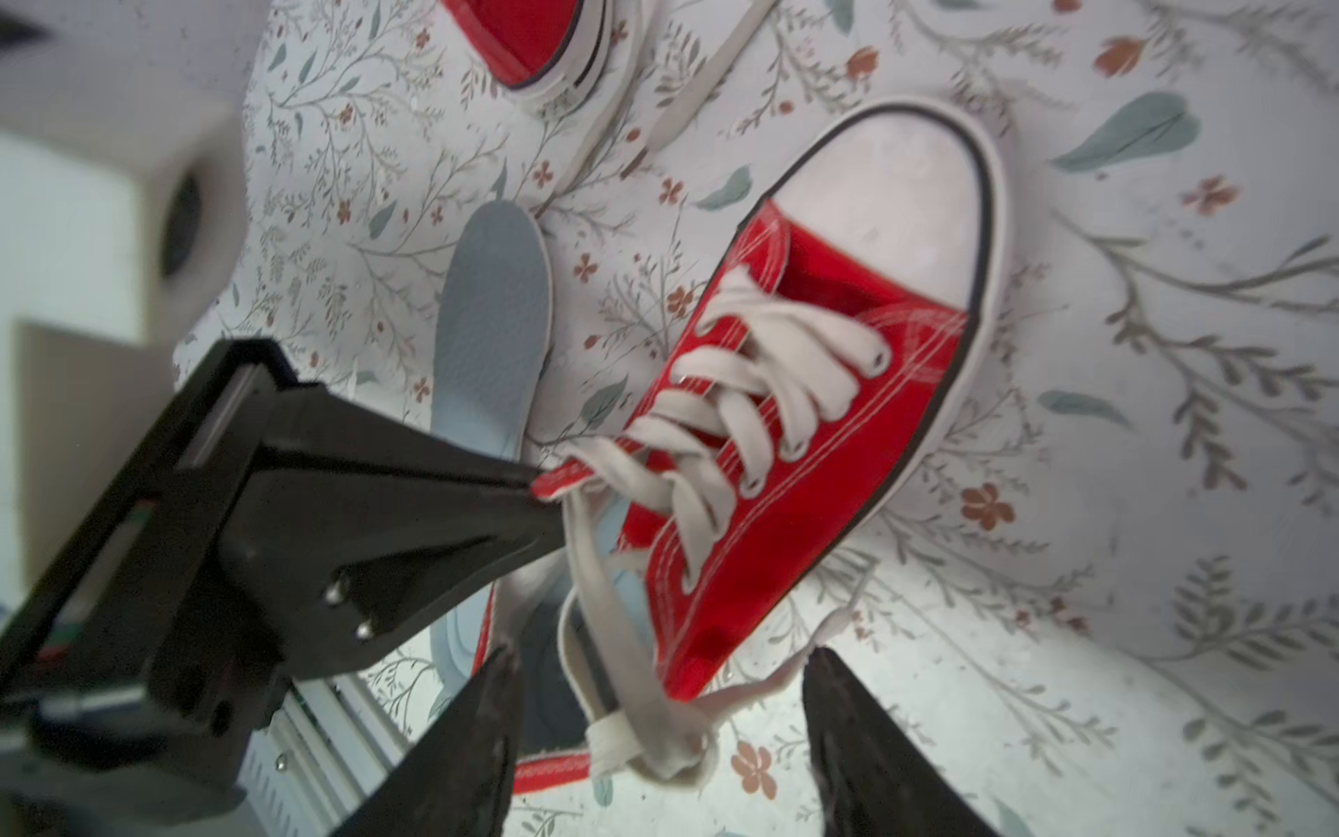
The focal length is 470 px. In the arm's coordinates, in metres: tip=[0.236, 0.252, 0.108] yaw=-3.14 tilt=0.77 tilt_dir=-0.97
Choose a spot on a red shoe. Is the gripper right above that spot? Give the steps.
Red shoe: pixel (797, 408)
Going straight down, the gripper lands at: (745, 619)
Error right in the picture: about 0.019 m
Error up in the picture: about 0.056 m
Picture right, in the arm's axes = (cos(yaw), sin(yaw)) = (cos(-3.14), sin(-3.14)) = (-1.000, -0.002)
Picture up, in the arm's axes = (-sin(yaw), cos(yaw)) = (0.002, -1.000)
Move = error right * picture right + error up * picture up = 0.019 * (-1.000, -0.002) + 0.056 * (0.002, -1.000) = (-0.019, -0.056) m
Goal = tip + move = (0.236, 0.252) + (-0.019, -0.056) = (0.217, 0.196) m
Distance to move = sqrt((-0.019)^2 + (-0.056)^2) = 0.059 m
Lined up (within 0.02 m)? 0.059 >= 0.02, so no
